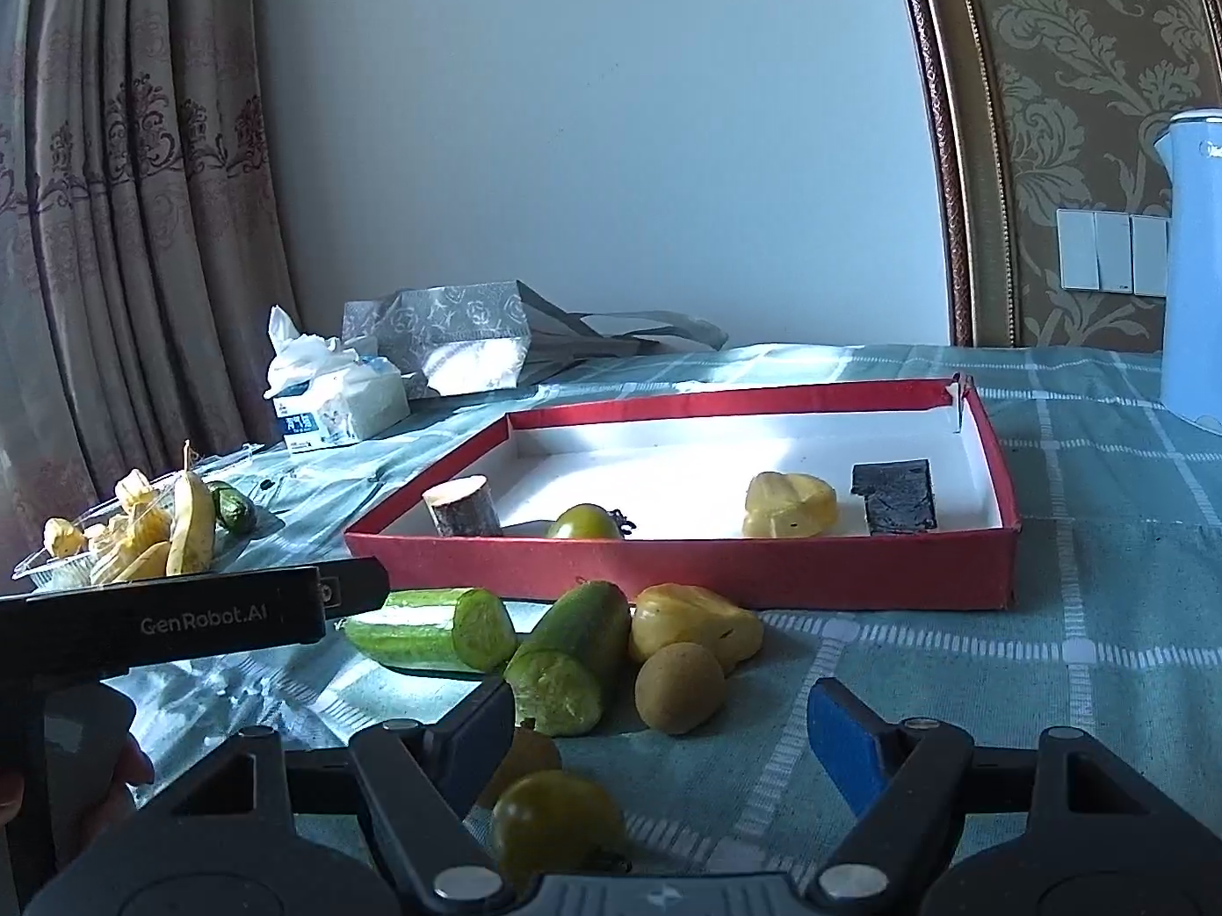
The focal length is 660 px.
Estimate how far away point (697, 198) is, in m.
0.779
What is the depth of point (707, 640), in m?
0.217
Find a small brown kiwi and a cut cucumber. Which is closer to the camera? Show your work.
Small brown kiwi: at (679, 687), depth: about 19.7 cm
Cut cucumber: at (455, 631), depth: about 23.5 cm
Comparison: 19.7 < 23.5
Closer: small brown kiwi
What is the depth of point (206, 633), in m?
0.134
